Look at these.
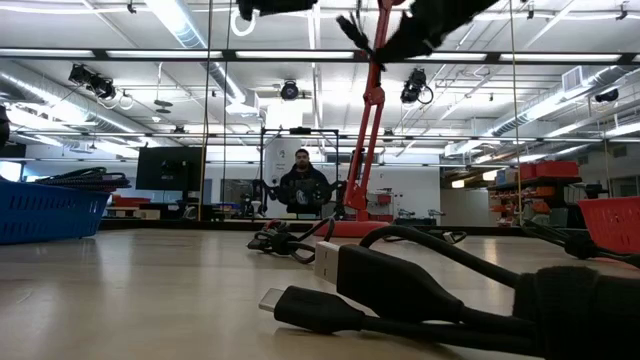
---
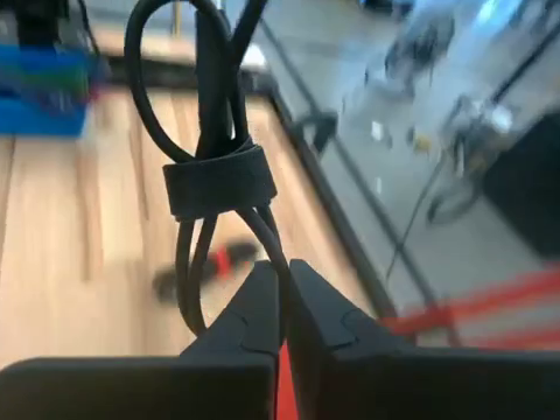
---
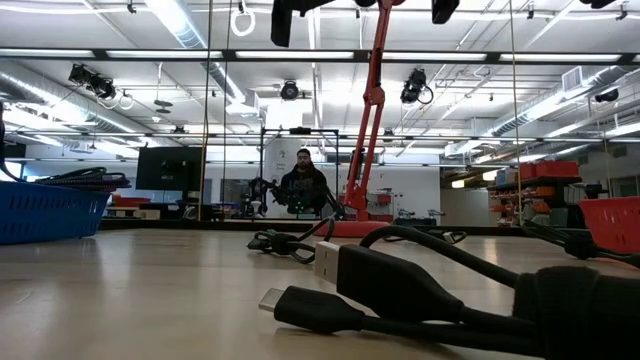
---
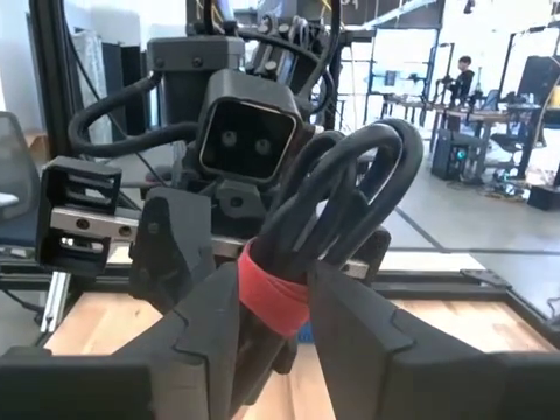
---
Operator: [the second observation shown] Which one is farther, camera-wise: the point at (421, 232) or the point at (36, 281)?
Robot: The point at (421, 232).
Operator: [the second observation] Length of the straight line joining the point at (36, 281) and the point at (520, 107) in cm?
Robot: Approx. 373.7 cm.
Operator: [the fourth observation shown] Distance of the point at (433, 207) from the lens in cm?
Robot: Approx. 409.3 cm.
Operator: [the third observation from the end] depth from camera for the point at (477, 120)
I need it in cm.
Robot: Approx. 288.6 cm.
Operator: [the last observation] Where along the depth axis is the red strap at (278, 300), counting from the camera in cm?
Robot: Approx. 11.1 cm.
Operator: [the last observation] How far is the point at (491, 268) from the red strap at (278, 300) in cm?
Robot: Approx. 311.2 cm.
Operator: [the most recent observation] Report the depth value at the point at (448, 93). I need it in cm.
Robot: Approx. 516.6 cm.
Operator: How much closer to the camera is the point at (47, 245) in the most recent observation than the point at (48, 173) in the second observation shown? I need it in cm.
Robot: 24.1 cm.
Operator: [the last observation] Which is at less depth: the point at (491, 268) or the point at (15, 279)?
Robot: The point at (15, 279).
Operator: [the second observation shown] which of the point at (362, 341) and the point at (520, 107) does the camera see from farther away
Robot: The point at (520, 107).
